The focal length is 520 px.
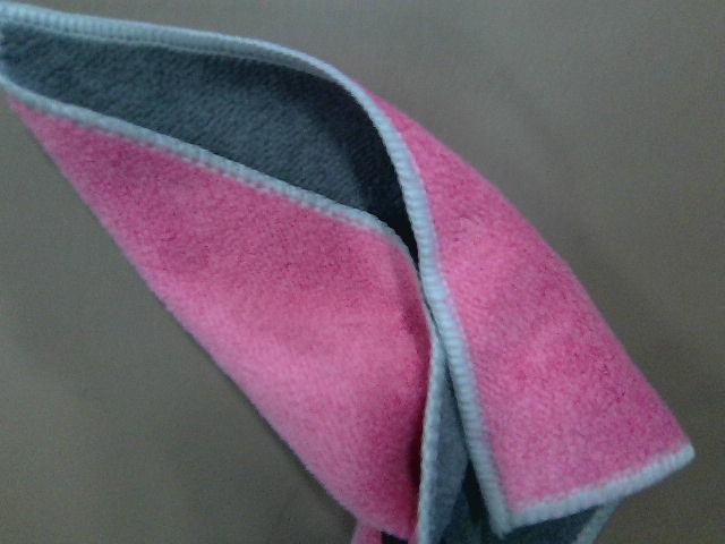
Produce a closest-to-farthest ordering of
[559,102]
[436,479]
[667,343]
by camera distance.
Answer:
1. [436,479]
2. [559,102]
3. [667,343]

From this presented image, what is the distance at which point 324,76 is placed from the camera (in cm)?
14.9

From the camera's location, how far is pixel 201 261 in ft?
0.510

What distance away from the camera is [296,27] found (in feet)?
0.499

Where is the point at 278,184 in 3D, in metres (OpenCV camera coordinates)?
(-0.026, -0.026, 0.156)

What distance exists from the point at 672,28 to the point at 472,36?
0.062 meters

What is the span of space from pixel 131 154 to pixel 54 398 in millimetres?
87

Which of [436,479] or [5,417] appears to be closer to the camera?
[436,479]

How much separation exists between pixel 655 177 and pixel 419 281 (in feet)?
0.283

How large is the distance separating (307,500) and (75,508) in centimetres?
8.2

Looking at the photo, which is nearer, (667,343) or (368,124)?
(368,124)

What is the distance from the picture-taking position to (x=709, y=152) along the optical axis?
0.557ft

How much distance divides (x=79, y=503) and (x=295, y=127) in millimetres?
151

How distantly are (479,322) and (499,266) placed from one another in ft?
0.054

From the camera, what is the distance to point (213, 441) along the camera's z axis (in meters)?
0.182

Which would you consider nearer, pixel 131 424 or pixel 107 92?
pixel 107 92

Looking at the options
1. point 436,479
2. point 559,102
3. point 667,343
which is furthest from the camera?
point 667,343

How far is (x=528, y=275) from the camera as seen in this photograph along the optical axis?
0.147 meters

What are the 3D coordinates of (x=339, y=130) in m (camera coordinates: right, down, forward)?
(-0.007, -0.041, 0.156)

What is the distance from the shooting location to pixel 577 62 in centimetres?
16.0

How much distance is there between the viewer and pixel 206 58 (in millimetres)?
150

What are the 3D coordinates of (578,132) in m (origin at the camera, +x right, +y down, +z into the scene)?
(0.068, -0.044, 0.165)

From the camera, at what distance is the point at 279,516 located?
0.623ft
